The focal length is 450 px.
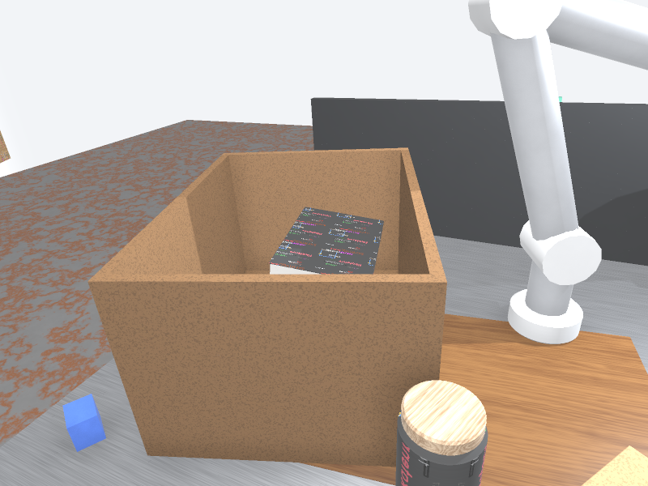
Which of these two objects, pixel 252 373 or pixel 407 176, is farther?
pixel 407 176

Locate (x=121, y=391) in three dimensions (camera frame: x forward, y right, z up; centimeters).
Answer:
(56.7, -25.8, -18.9)

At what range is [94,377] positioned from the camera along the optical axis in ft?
1.942

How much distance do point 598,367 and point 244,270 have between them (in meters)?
0.559

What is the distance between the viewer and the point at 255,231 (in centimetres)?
78.2

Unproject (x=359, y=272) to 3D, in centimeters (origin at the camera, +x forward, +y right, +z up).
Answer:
(54.2, 4.3, -3.6)

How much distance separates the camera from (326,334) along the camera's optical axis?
15.08 inches

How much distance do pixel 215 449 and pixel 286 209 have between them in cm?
40.4

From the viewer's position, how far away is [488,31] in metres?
0.473

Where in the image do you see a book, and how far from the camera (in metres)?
(328, 245), 0.596 metres

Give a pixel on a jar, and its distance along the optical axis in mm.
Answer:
(441, 436), 333 mm

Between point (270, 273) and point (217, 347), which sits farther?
point (270, 273)

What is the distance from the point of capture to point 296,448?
45.2cm

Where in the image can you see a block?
(83, 422)

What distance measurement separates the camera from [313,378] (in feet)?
1.336

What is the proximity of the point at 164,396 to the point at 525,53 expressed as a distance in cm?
50.0

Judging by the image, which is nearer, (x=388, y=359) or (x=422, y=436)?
(x=422, y=436)

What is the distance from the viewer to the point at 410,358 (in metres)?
0.386

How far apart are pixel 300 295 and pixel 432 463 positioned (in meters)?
0.163

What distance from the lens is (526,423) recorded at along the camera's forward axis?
1.609 feet
